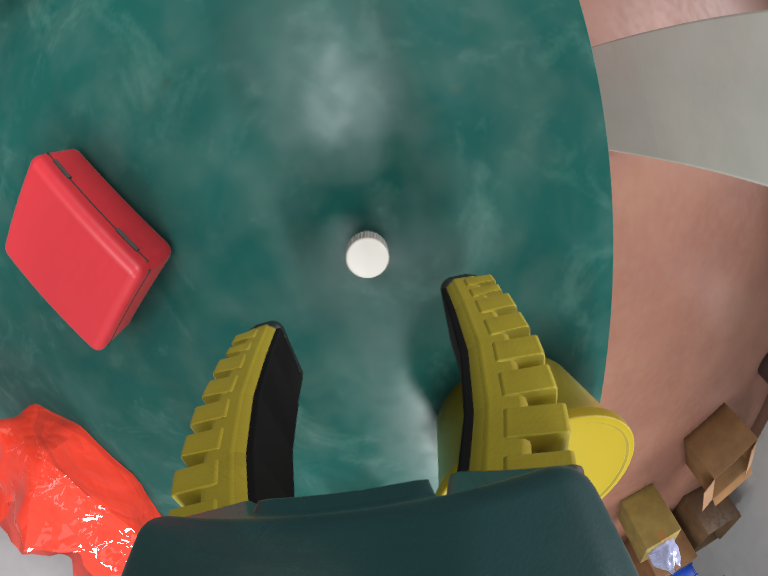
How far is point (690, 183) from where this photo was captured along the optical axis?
37.22 inches

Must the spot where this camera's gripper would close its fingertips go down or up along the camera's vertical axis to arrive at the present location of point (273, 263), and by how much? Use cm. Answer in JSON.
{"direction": "up", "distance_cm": 3.5}

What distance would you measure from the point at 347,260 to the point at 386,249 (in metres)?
0.024

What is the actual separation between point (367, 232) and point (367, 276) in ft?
0.089

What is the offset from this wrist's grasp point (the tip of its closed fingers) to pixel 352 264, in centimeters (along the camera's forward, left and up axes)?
(7.8, 1.3, 3.3)

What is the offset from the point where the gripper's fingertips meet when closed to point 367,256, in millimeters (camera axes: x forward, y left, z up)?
(77, 3, 38)

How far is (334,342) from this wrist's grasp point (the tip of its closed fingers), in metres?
0.124

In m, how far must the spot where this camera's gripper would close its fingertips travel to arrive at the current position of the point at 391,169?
0.116

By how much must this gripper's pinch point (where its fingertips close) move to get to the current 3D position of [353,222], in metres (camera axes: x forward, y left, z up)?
(0.084, 0.013, 0.060)

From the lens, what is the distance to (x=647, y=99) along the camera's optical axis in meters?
0.538

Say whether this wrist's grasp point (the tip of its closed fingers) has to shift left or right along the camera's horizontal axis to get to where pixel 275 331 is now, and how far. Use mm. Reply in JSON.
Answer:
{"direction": "left", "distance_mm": 35}

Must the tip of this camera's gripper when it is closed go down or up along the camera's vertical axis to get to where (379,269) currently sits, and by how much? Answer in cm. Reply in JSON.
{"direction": "up", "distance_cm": 3.0}

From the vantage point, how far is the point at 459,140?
205 millimetres

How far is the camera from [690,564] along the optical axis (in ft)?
4.970

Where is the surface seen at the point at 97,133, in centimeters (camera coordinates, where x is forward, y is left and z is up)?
(18.5, 20.3, 10.9)

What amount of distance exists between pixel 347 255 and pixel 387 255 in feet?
0.078

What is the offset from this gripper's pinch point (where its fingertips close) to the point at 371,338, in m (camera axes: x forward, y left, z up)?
(0.118, 0.003, -0.017)

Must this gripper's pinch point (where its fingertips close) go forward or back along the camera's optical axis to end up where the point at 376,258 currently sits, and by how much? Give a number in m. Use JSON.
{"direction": "forward", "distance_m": 0.078}

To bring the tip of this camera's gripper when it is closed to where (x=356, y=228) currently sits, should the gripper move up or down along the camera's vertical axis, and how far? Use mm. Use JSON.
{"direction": "up", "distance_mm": 56}

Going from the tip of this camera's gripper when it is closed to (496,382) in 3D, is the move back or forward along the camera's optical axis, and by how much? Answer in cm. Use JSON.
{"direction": "back", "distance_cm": 6.2}
